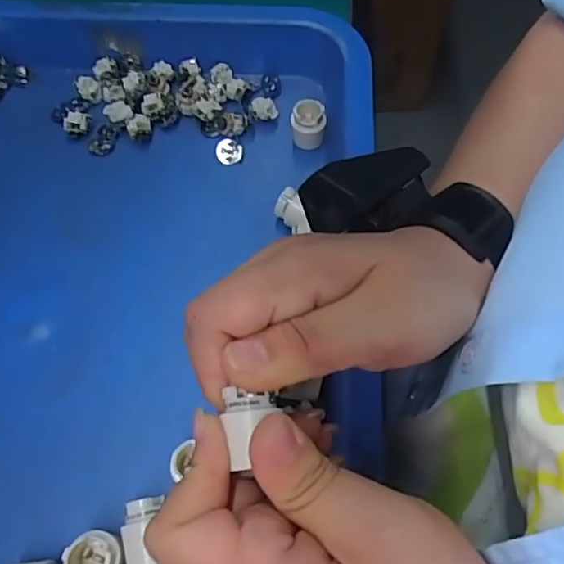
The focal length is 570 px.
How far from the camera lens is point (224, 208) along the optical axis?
0.342 metres

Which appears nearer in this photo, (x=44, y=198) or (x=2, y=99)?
(x=44, y=198)

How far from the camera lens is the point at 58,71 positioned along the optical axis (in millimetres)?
397

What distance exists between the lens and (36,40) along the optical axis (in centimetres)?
38.4

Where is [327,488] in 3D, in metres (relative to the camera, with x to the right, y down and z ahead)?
(0.014, 0.062, 0.176)

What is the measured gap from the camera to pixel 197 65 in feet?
1.259

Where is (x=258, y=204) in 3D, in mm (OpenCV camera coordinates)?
(-14, -47, 346)

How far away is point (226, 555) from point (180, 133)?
0.270 metres

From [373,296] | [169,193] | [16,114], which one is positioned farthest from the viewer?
[16,114]

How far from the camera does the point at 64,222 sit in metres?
0.336

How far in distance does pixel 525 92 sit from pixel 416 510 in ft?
0.762

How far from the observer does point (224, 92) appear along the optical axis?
0.372 meters

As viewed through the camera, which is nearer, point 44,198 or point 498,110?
point 498,110

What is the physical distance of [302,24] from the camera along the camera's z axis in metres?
0.361

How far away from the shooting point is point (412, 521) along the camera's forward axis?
0.171m

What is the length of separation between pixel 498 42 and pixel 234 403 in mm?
1904

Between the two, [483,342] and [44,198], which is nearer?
[483,342]

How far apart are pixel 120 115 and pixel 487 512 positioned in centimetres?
30.0

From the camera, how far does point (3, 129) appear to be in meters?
0.376

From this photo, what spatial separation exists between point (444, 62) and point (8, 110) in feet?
3.832

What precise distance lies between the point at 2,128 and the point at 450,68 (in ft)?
4.013

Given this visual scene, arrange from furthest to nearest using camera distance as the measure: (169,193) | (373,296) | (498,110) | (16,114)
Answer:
(16,114) → (169,193) → (498,110) → (373,296)

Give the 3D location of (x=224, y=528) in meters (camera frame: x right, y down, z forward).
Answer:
(-0.016, 0.071, 0.170)
